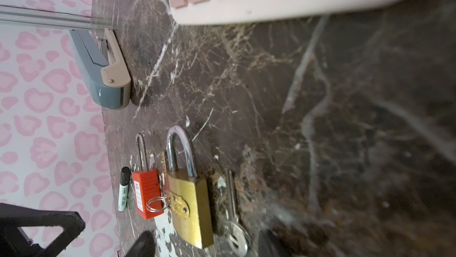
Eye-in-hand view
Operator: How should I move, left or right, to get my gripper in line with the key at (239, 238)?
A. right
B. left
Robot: A.
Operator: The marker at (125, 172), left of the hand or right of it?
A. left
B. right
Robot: A.
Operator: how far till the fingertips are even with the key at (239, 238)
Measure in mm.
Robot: 14 mm.
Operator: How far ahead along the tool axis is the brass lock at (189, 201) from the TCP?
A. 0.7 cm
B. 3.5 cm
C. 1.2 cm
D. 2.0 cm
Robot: B.
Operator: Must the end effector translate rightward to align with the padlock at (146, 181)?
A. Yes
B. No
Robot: B.
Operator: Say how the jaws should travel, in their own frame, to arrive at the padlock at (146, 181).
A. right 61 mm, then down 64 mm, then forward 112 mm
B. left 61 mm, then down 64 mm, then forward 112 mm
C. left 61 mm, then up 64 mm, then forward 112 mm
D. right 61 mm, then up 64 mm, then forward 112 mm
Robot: B.
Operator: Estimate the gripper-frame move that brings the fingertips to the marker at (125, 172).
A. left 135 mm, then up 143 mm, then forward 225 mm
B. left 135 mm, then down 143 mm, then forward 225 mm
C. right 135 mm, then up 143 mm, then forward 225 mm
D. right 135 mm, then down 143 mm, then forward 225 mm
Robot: B.
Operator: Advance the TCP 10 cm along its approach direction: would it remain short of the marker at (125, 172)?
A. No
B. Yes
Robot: B.
